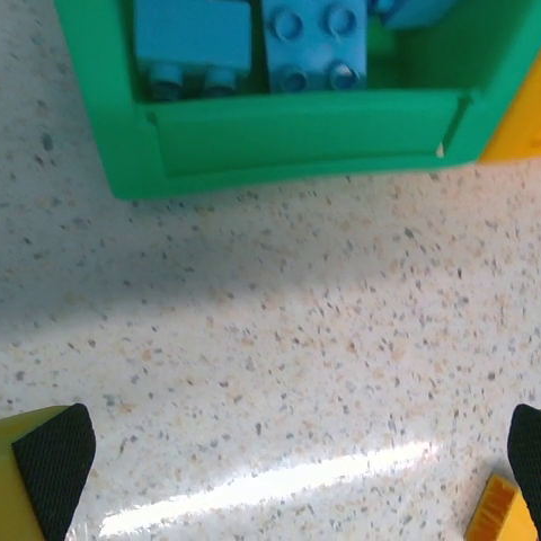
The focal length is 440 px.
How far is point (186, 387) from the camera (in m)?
0.16
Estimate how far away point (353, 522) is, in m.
0.18
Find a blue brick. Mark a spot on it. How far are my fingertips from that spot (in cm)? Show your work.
Where the fingertips would meet: at (301, 431), depth ≈ 9.3 cm
Blue brick: at (313, 36), depth ≈ 13.3 cm
Forward = object depth − fingertip depth = 13.3 − 9.3 = 4.0 cm
Right of the fingertips ≈ 0.4 cm
Down from the fingertips ≈ -10.6 cm
Distance = √(forward² + right² + down²) = √(4.0² + 0.4² + (-10.6)²) = 11.3 cm
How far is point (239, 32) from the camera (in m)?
0.13
